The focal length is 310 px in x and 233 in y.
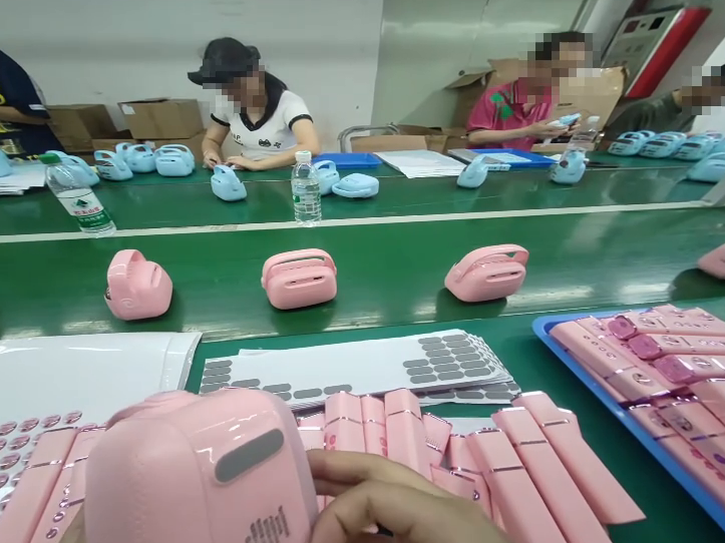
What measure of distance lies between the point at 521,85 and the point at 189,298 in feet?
4.981

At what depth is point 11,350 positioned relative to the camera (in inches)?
13.45

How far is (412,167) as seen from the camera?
47.65 inches

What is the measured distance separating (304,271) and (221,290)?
0.609 ft

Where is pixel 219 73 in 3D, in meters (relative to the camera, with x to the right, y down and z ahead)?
(-0.468, -0.855, 0.943)

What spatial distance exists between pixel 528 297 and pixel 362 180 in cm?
58.0

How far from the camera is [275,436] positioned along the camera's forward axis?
0.414 ft

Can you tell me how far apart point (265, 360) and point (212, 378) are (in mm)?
64

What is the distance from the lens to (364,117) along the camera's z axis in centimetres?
288.4

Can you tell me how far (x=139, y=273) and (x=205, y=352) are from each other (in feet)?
0.588

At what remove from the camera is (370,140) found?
1.845m

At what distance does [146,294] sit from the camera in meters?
0.407

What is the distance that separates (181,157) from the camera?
1004 mm

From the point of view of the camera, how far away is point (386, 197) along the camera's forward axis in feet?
3.161

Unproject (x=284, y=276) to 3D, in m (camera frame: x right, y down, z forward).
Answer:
(-0.116, 0.009, 0.445)

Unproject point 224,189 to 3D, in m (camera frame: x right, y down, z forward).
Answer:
(-0.389, -0.304, 0.826)

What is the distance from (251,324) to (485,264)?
14.72 inches

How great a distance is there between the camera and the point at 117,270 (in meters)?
0.379
